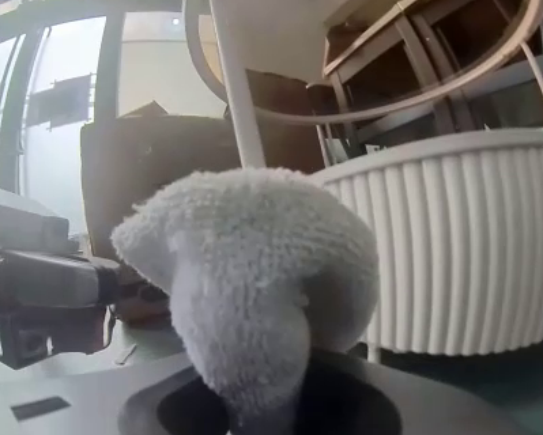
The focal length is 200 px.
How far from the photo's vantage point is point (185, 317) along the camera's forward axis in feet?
0.192

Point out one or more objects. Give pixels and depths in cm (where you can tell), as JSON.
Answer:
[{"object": "thin white leg", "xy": [236, 74]}, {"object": "cloth", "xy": [251, 290], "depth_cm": 5.9}]

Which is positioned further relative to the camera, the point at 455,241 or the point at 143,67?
the point at 143,67

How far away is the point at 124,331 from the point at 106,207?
0.893 ft

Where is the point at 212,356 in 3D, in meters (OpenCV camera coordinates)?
(-0.019, 0.045, 0.056)

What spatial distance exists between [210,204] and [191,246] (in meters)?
0.015

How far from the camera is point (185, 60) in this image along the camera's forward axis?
1531 mm

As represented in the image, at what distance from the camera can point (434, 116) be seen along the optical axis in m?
0.468

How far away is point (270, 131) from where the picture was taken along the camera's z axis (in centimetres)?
61.9

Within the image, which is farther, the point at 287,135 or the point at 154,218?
the point at 287,135

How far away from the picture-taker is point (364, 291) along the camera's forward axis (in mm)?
71

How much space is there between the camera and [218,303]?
58mm

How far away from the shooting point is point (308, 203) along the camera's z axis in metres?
0.069

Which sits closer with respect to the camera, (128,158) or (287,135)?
(128,158)

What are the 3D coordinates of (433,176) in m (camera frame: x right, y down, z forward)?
(0.093, -0.026, 0.102)

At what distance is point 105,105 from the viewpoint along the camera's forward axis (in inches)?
46.45

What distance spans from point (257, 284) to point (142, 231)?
0.044m

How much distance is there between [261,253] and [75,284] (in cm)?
11.3
